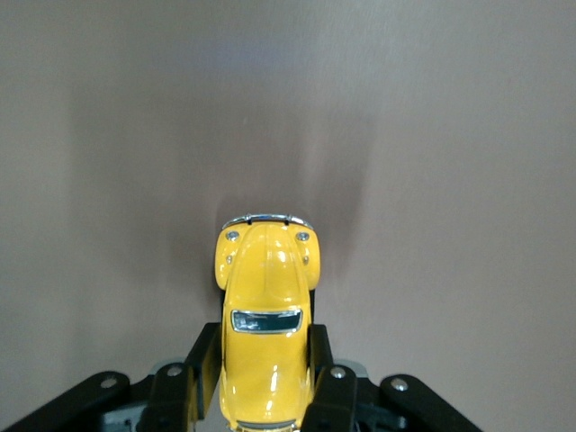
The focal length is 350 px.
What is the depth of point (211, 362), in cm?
13.8
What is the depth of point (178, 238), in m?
0.17
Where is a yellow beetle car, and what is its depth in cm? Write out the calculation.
Pixel: (266, 261)
Opposite edges: (222, 323), (310, 323)
Apparent span = 310 - 222 = 88 px
Physical span: about 3.6 cm
Distance = focal length * physical span / apparent span = 350 * 3.6 / 88 = 14.3 cm
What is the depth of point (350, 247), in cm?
17.0
